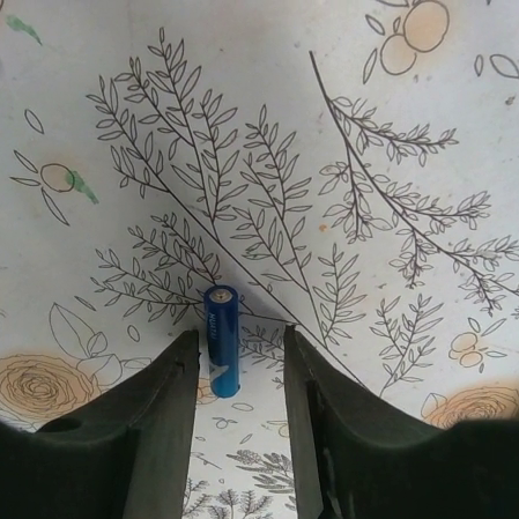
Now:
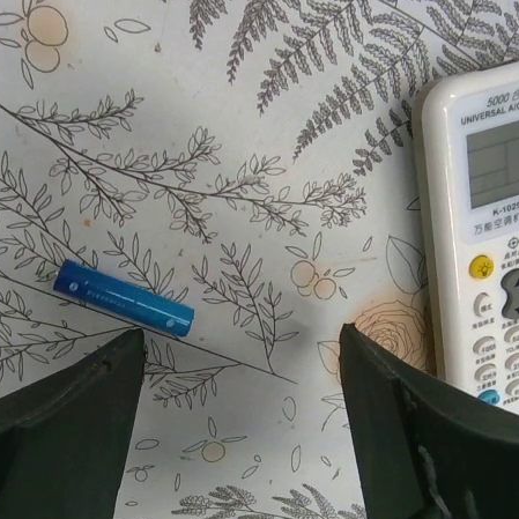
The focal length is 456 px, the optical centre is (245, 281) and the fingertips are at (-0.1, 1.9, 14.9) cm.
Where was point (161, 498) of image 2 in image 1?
[225, 444]
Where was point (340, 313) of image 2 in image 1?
[465, 381]
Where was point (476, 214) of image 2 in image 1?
out of view
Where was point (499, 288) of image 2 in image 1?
out of view
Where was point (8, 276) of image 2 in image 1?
[220, 241]
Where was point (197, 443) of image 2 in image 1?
[282, 420]
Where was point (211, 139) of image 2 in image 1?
[485, 207]
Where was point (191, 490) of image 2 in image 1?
[252, 447]
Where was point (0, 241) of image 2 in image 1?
[234, 209]
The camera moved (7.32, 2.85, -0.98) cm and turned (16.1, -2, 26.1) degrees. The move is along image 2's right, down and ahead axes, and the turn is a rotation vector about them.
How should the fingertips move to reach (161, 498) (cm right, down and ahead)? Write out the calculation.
In image 1: (225, 444)
Lens distortion: small
Without the rotation = (225, 444) rotated by (-16.1, 2, -26.1) degrees = (356, 592)
Parallax in x = 356 - 161 = 195 px
Pixels from centre = 356 - 245 = 111 px
Depth = (focal length * move right - pixels from centre * move ahead) / parallax = (456 * 7.32 - 111 * (-0.98)) / 195 = (3337.92 - (-108.78)) / 195 = 3446.7 / 195 = 17.7 cm
Right of the camera = (x - centre x) * depth / focal length = (161 - 245) * 17.7 / 456 = -3.3 cm
Down from the camera = (y - centre y) * depth / focal length = (498 - 281) * 17.7 / 456 = 8.4 cm
From the fingertips = (right, down, depth) - fingertips = (-3.3, 8.4, 17.7) - (-0.1, 1.9, 14.9) = (-3.2, 6.5, 2.8) cm
If I closed now, would that point be between the fingertips? no
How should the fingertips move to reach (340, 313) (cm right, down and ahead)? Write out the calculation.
In image 1: (465, 381)
Lens distortion: small
Without the rotation = (465, 381) rotated by (-16.1, 2, -26.1) degrees = (556, 399)
Parallax in x = 556 - 340 = 216 px
Pixels from centre = 556 - 245 = 311 px
Depth = (focal length * move right - pixels from centre * move ahead) / parallax = (456 * 7.32 - 311 * (-0.98)) / 216 = (3337.92 - (-304.78)) / 216 = 3642.7 / 216 = 16.9 cm
Right of the camera = (x - centre x) * depth / focal length = (340 - 245) * 16.9 / 456 = 3.5 cm
Down from the camera = (y - centre y) * depth / focal length = (313 - 281) * 16.9 / 456 = 1.2 cm
From the fingertips = (right, down, depth) - fingertips = (3.5, 1.2, 16.9) - (-0.1, 1.9, 14.9) = (3.6, -0.7, 2.0) cm
If I closed now, would that point be between the fingertips? no
